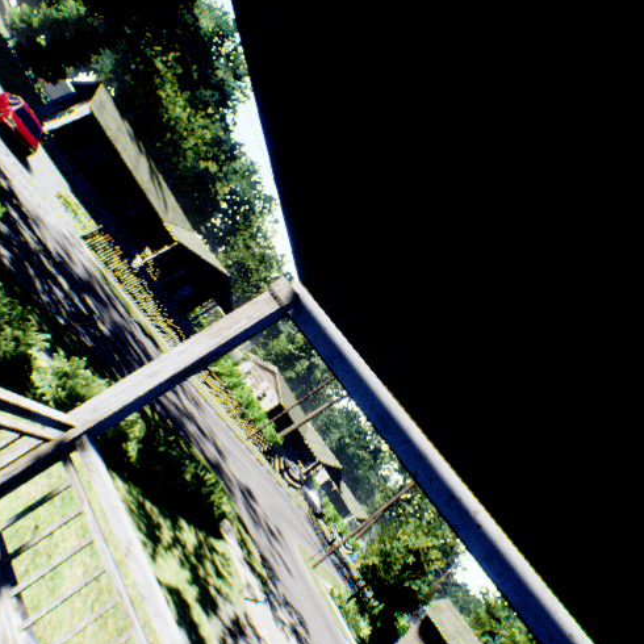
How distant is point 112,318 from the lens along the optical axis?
18.1 meters

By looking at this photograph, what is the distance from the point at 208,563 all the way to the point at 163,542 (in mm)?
2150

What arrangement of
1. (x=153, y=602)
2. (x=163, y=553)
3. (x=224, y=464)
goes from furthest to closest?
(x=224, y=464) → (x=163, y=553) → (x=153, y=602)

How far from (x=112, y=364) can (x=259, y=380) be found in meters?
47.6

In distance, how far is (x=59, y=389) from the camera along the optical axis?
8.14 m

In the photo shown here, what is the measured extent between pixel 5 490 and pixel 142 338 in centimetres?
1896

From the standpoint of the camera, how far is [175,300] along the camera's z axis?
148 feet

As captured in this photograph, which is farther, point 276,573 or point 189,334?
point 189,334

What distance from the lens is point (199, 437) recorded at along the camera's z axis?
755 inches

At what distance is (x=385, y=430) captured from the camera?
3.71m

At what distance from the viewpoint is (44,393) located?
26.8ft

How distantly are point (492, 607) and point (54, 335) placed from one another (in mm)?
77170

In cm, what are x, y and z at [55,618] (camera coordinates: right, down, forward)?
(-320, 358, 525)

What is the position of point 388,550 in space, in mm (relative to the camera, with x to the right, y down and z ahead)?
(4012, 13684, 24980)

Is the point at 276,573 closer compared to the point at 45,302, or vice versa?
the point at 45,302

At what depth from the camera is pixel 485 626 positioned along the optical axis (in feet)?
208

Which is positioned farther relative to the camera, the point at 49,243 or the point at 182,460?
the point at 49,243

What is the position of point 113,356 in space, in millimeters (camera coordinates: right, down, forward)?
(-7059, 1193, 14748)

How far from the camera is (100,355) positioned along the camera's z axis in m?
13.5

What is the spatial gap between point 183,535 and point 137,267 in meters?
29.8

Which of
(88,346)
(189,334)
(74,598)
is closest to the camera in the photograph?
(74,598)

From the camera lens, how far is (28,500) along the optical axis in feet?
20.2

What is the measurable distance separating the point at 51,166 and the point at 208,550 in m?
30.2
